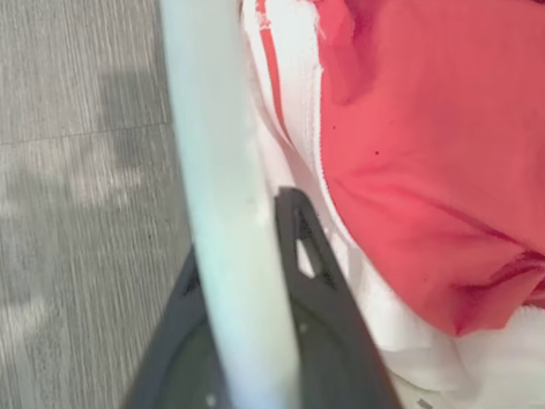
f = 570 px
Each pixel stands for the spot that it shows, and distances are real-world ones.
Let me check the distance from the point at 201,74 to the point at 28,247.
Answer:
0.267 meters
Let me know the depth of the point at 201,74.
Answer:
0.071 meters
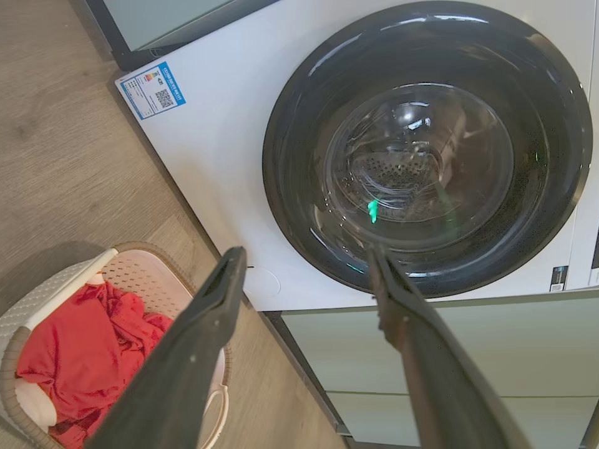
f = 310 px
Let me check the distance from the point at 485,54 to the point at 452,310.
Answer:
0.526 meters
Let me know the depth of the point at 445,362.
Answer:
0.063 meters
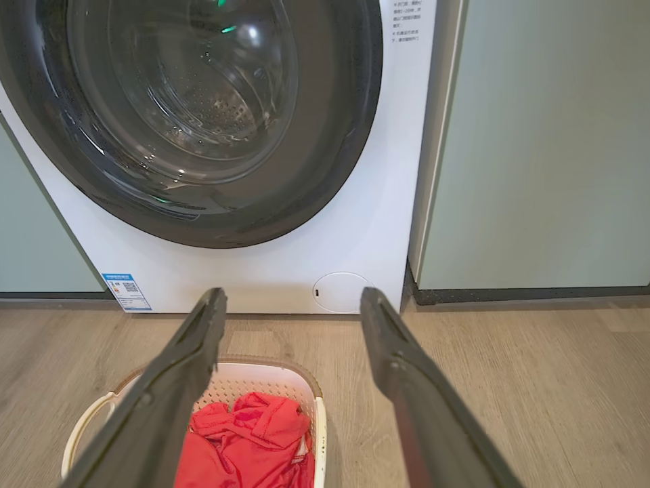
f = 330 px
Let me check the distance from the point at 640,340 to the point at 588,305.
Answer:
0.101 meters
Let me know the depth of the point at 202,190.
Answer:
0.504 meters
